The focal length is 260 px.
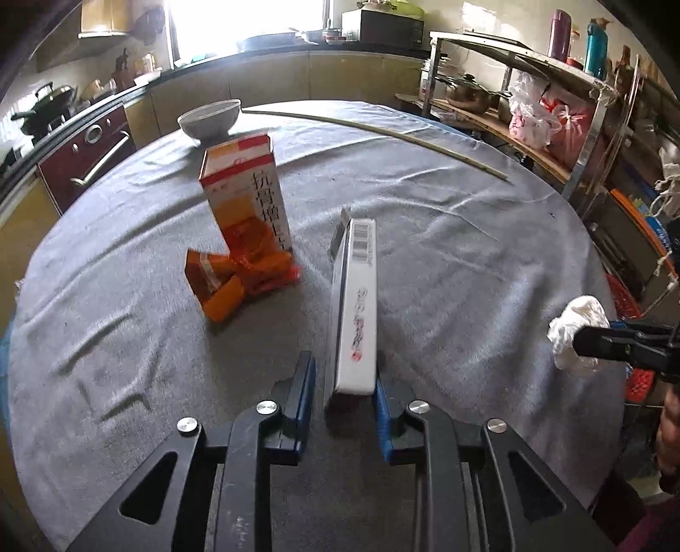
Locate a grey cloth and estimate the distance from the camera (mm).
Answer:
(468, 255), 202 mm

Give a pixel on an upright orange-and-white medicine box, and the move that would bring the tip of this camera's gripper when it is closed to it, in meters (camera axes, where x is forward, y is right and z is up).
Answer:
[247, 195], offset (0.016, -0.057, 0.094)

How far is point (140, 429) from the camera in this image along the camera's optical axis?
110 mm

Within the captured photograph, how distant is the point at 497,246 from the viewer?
21.2cm

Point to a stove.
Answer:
[85, 149]

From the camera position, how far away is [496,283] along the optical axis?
0.185 meters

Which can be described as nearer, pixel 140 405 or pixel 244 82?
pixel 140 405

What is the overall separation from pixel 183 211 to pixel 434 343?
0.873ft

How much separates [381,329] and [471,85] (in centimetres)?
97.3

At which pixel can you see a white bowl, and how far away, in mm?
[209, 121], 314 mm

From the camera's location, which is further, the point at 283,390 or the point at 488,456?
the point at 283,390

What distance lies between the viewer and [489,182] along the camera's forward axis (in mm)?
289

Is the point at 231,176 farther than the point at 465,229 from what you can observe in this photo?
No

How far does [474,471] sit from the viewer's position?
61 mm

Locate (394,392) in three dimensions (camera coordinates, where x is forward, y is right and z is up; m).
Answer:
(0.088, 0.020, -0.036)

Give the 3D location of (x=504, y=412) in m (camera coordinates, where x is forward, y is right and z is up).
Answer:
(0.125, 0.102, -0.074)

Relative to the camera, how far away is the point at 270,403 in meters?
0.081

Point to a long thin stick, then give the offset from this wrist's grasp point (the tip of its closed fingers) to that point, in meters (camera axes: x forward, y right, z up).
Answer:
(381,130), offset (0.232, 0.069, 0.299)

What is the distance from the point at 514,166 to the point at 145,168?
23.95 inches

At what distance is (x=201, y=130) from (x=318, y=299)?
1.225 ft

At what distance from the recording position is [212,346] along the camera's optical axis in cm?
14.9

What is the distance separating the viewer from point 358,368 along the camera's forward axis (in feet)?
0.319

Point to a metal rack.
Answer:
(590, 145)
